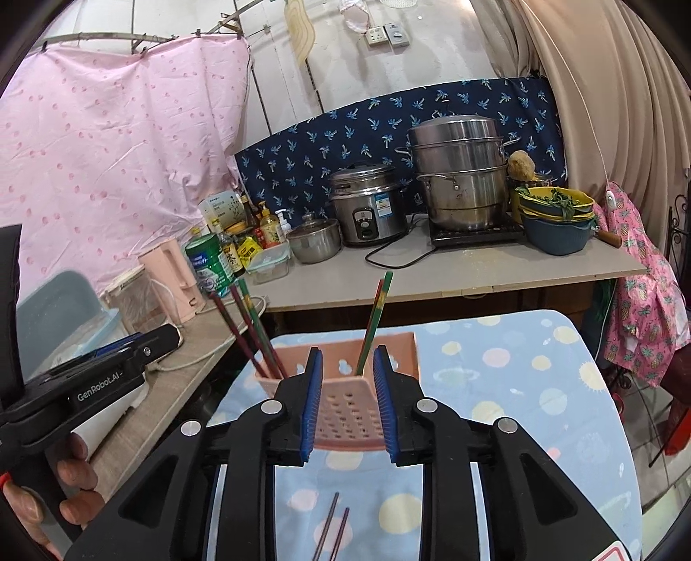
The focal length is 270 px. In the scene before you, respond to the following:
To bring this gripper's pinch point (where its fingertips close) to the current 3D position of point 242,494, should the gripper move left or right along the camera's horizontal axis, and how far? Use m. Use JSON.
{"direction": "left", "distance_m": 0.025}

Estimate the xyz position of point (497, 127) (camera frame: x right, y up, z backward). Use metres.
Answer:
(0.414, 0.449, -0.553)

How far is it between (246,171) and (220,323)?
85.5 centimetres

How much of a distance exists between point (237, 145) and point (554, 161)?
1397mm

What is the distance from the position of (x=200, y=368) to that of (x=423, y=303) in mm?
506

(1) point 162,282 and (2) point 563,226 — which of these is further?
(1) point 162,282

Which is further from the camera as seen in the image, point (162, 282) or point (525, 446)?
point (162, 282)

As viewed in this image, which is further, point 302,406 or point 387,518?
point 387,518

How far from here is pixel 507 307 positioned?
639mm

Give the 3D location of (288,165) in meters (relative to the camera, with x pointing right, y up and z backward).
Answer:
(-0.265, 0.557, -1.092)

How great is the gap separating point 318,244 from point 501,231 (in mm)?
567

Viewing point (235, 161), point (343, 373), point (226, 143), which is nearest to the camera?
point (343, 373)

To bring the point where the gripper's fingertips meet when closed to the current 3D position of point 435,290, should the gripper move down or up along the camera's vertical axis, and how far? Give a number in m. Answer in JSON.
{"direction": "up", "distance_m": 0.036}

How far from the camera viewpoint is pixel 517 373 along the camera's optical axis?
338 millimetres

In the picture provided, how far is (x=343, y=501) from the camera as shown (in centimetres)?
25.0

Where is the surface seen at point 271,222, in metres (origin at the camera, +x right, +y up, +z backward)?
(-0.310, 0.275, -1.046)

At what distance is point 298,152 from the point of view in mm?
1040

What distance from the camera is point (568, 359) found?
313mm

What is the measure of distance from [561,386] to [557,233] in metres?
0.405

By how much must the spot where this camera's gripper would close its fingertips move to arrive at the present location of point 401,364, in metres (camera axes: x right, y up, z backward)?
(0.064, -0.053, -0.180)

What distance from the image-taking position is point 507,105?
0.707 metres

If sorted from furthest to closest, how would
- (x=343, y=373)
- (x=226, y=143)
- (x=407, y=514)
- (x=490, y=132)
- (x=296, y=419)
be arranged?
(x=226, y=143) → (x=490, y=132) → (x=343, y=373) → (x=407, y=514) → (x=296, y=419)

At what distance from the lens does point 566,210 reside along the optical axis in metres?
0.443

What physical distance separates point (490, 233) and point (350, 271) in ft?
1.362

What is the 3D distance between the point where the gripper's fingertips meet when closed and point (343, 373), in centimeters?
21.5

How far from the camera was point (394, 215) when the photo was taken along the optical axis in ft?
2.771

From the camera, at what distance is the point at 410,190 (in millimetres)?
1027
